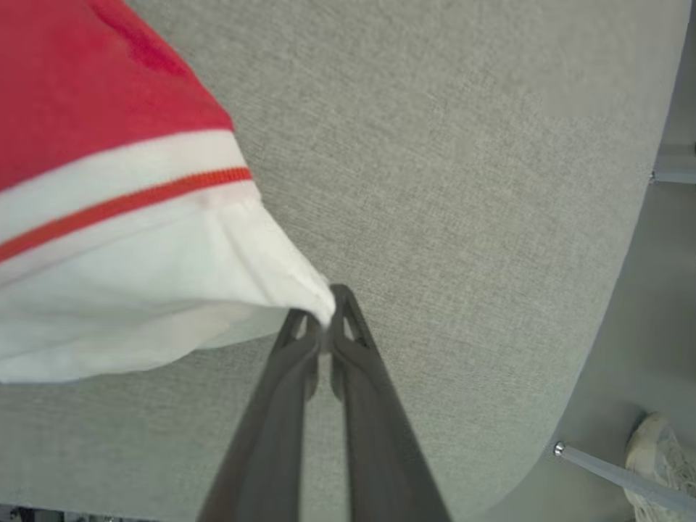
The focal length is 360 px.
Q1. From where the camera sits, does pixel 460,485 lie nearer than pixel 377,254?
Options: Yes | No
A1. No

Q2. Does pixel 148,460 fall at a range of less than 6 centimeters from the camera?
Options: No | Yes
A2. No

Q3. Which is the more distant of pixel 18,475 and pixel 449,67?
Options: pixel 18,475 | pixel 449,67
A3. pixel 449,67

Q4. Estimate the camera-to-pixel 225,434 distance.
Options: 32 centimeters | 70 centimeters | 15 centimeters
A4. 15 centimeters

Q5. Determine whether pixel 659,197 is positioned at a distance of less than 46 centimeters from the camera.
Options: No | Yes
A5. No

